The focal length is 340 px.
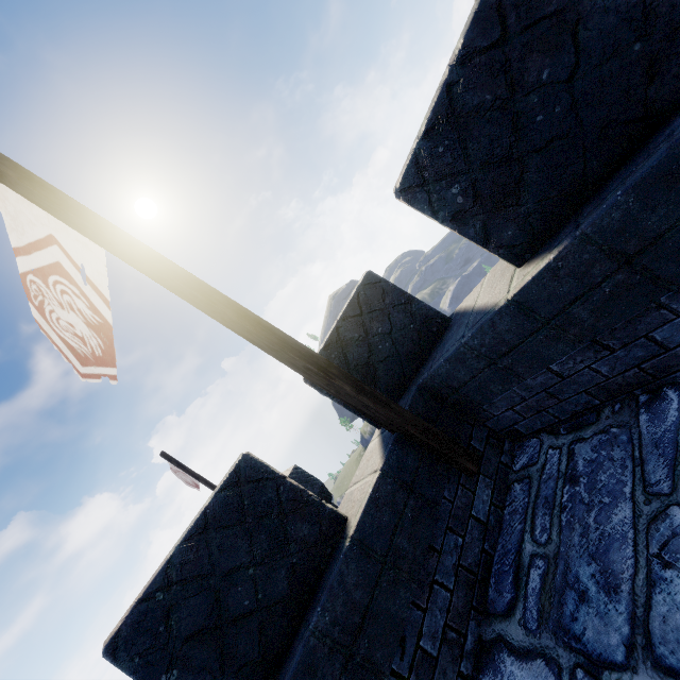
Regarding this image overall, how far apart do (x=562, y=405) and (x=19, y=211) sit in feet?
17.2

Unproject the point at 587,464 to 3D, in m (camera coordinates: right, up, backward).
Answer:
(1.60, -0.81, -2.20)

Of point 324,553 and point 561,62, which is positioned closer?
point 561,62

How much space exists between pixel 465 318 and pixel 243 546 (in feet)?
7.93

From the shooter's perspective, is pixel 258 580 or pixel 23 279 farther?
pixel 23 279

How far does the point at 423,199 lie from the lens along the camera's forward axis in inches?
87.0

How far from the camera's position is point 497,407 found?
2846mm

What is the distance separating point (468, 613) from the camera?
2275 mm

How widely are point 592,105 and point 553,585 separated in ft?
8.21

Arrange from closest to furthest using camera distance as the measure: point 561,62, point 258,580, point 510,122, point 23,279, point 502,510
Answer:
point 561,62 < point 510,122 < point 258,580 < point 502,510 < point 23,279

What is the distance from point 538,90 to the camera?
1.60 meters

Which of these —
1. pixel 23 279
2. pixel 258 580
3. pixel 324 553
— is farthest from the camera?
pixel 23 279

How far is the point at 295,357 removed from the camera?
112 inches

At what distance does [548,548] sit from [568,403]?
3.20 feet

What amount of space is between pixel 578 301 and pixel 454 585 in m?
2.04

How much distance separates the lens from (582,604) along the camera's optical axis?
173cm

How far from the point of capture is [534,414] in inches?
106

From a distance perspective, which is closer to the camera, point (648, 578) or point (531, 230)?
point (648, 578)

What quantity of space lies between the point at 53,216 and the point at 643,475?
480 cm

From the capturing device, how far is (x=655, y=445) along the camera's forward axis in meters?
1.85

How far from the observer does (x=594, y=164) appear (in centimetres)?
169

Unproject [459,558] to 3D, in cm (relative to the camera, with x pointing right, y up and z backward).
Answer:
(86, -157, -245)

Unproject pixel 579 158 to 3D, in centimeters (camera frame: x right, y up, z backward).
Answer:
(120, 91, -170)
